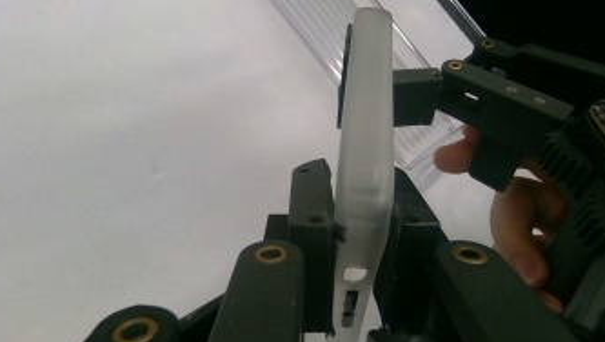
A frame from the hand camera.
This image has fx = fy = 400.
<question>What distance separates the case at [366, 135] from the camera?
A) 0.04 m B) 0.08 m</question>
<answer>B</answer>
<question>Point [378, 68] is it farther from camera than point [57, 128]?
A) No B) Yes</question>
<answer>A</answer>
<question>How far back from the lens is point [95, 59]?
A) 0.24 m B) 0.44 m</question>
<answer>A</answer>
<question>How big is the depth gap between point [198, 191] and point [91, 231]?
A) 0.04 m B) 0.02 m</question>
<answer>A</answer>
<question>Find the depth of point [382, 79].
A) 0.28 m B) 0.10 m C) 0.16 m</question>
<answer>B</answer>
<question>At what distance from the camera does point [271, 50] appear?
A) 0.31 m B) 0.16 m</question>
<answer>A</answer>
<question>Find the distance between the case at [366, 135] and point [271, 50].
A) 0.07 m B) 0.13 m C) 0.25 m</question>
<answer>C</answer>
